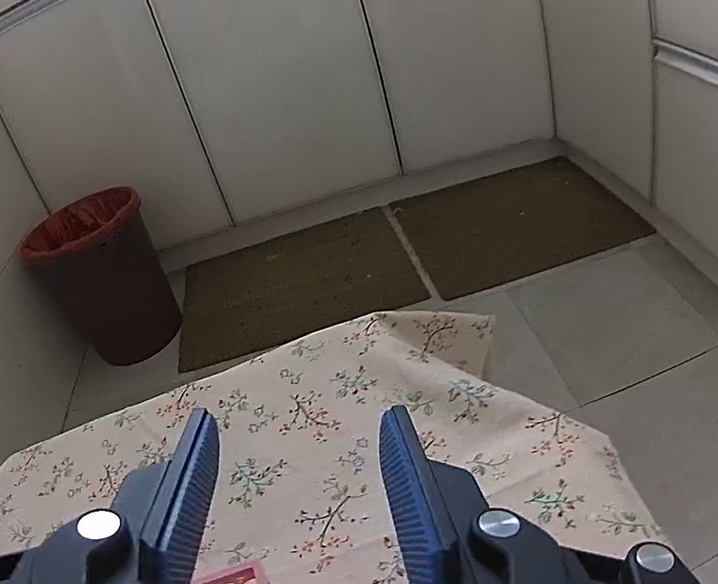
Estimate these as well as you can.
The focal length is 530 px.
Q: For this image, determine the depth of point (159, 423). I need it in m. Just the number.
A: 0.488
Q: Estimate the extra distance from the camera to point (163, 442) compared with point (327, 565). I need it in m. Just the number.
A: 0.116
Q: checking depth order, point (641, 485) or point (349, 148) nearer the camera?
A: point (641, 485)
